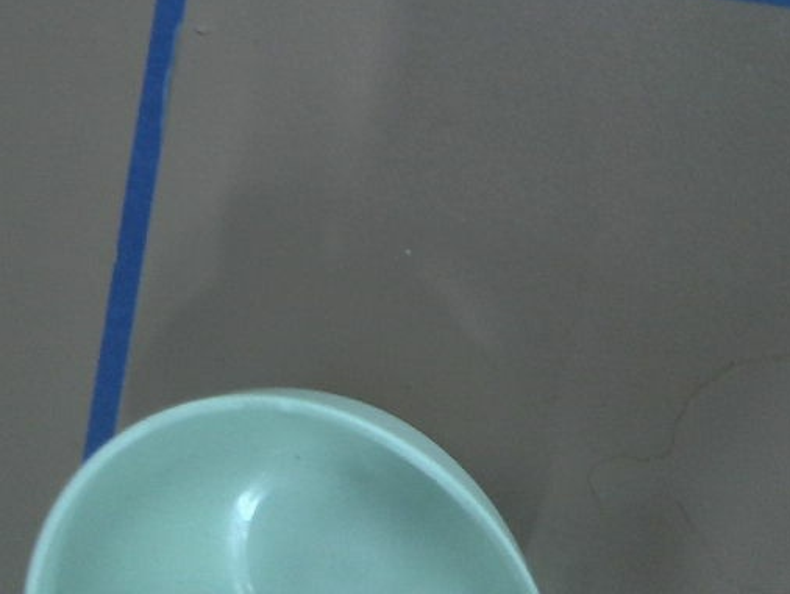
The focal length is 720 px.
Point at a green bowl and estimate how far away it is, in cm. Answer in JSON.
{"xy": [258, 491], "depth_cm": 22.1}
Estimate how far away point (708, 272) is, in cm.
19.9
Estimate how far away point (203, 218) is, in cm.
22.7
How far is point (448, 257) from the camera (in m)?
0.213
